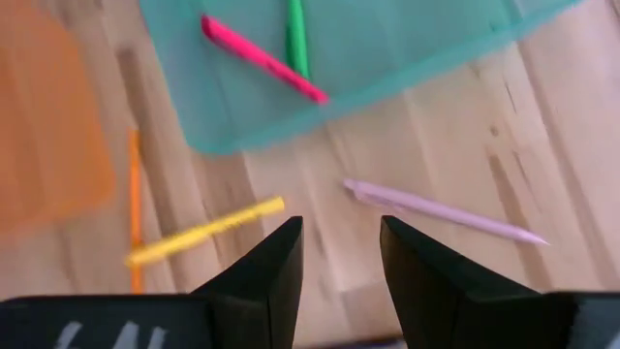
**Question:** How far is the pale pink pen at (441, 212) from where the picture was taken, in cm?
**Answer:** 23.4 cm

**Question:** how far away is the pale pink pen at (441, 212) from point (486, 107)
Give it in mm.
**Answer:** 86 mm

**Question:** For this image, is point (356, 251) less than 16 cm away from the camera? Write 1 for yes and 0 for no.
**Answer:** 0

